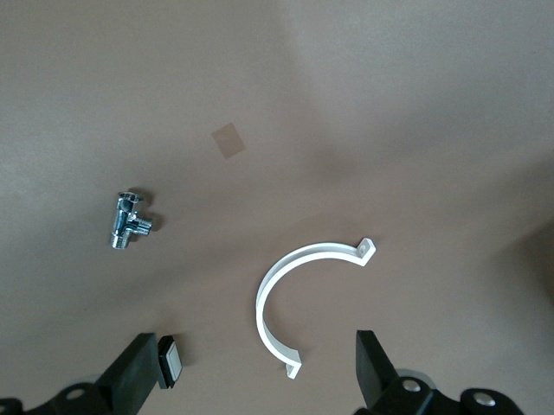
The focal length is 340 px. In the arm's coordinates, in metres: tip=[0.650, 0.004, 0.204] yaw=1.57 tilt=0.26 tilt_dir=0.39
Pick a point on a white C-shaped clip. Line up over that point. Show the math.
White C-shaped clip: pixel (266, 295)
Spot straight below the gripper: (249, 206)
Gap right in the image ≈ 0.013 m
Gap up in the image ≈ -0.100 m
Image right, in the arm's axes = (cos(yaw), sin(yaw)) = (cos(1.57), sin(1.57)) = (0.001, 1.000)
Image up, in the arm's axes = (-sin(yaw), cos(yaw)) = (-1.000, 0.001)
Move = gap right · image right + gap up · image up = 0.013 · (0.001, 1.000) + (-0.100) · (-1.000, 0.001) = (0.100, 0.013) m
Target = tip + move = (0.650, 0.004) + (0.100, 0.013) = (0.750, 0.017) m
Distance to move = √(0.100² + 0.013²) = 0.101 m
Lined up already (within 0.02 m)? 0.101 ≥ 0.02, so no
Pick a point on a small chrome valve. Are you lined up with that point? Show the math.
Small chrome valve: pixel (130, 220)
Spot straight below the gripper: (249, 206)
Gap right in the image ≈ -0.121 m
Gap up in the image ≈ -0.004 m
Image right, in the arm's axes = (cos(yaw), sin(yaw)) = (cos(1.57), sin(1.57)) = (0.001, 1.000)
Image up, in the arm's axes = (-sin(yaw), cos(yaw)) = (-1.000, 0.001)
Move = gap right · image right + gap up · image up = -0.121 · (0.001, 1.000) + (-0.004) · (-1.000, 0.001) = (0.004, -0.121) m
Target = tip + move = (0.650, 0.004) + (0.004, -0.121) = (0.654, -0.117) m
Distance to move = √(0.004² + (-0.121)²) = 0.121 m
Lined up (within 0.02 m)? 0.121 ≥ 0.02, so no
